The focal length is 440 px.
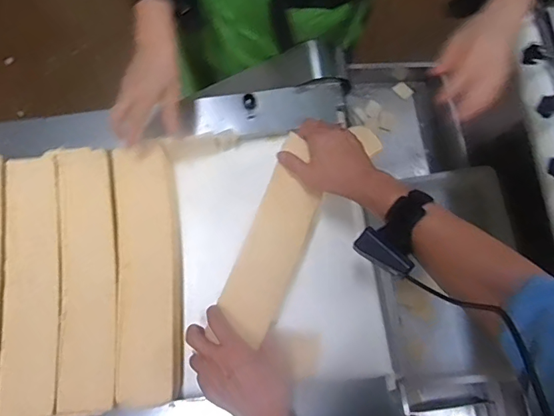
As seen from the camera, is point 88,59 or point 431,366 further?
point 88,59

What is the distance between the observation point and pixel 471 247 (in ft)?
1.599

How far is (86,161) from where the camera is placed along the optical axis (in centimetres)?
63.5

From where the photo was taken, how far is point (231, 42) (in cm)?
77.3

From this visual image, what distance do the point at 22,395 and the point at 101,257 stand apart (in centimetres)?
20.1

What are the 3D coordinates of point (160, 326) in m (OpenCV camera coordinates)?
(-0.157, 0.158, 0.575)

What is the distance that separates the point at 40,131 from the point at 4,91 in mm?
1341

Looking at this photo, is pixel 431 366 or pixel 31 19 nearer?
pixel 431 366

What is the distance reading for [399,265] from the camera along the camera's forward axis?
1.738ft

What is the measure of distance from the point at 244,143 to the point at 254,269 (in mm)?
212

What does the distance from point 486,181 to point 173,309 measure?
1263mm

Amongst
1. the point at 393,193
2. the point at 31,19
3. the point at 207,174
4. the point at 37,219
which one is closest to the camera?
the point at 393,193

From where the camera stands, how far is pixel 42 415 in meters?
0.538

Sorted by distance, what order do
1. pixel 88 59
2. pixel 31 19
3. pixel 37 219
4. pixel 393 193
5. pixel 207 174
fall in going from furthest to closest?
pixel 88 59
pixel 31 19
pixel 207 174
pixel 37 219
pixel 393 193

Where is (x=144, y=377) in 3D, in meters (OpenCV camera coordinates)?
(-0.172, 0.221, 0.557)

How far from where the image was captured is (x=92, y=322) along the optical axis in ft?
1.891

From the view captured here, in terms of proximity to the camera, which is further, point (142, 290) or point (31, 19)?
point (31, 19)

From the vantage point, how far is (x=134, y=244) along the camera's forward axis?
1.973 feet

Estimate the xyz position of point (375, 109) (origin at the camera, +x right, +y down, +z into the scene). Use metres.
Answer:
(0.394, -0.394, 1.797)

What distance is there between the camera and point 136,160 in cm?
62.9

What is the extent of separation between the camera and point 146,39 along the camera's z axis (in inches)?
23.06

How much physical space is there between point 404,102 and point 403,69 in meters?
0.132

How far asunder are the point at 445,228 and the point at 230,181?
0.331 metres
